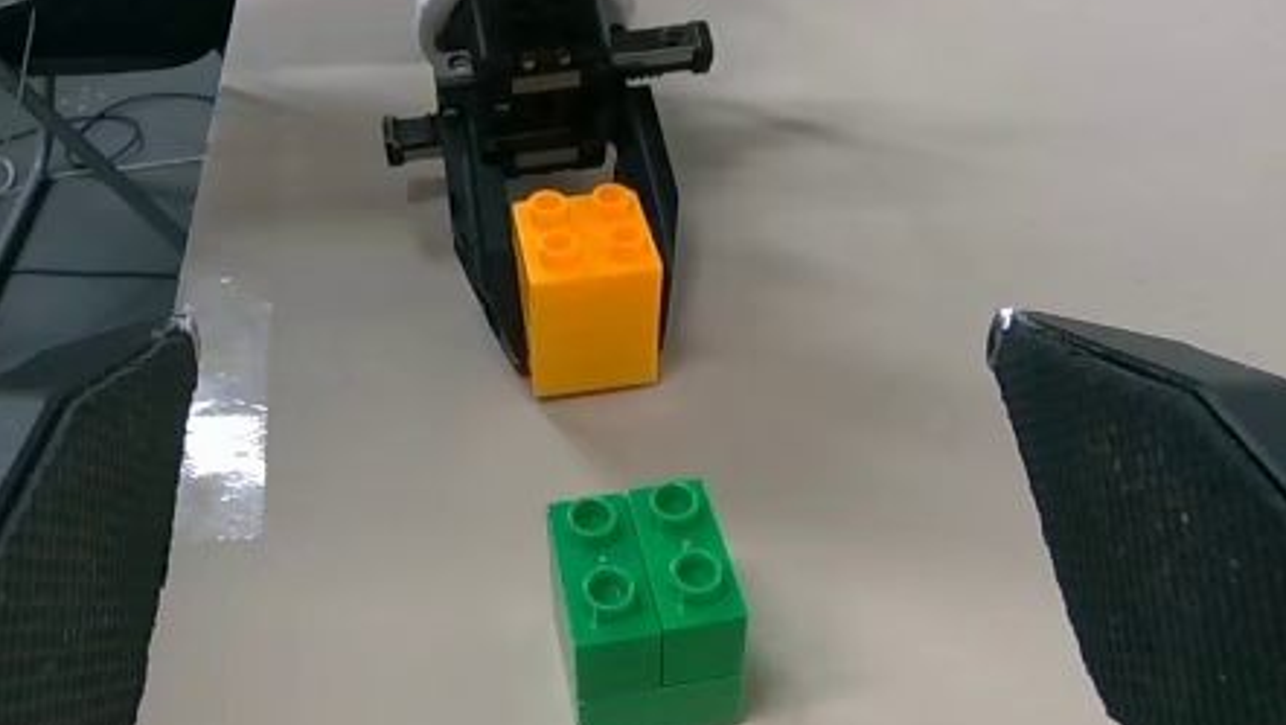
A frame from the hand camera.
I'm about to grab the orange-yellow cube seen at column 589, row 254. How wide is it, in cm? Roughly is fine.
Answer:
3 centimetres.
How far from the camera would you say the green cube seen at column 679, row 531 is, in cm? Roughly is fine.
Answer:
21 centimetres.
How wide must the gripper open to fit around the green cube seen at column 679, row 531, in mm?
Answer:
14 millimetres.
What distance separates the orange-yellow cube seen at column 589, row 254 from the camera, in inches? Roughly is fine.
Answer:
10 inches.
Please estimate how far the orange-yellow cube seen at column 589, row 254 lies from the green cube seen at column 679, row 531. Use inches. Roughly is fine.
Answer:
3 inches.
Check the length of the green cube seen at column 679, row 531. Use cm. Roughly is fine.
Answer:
3 centimetres.
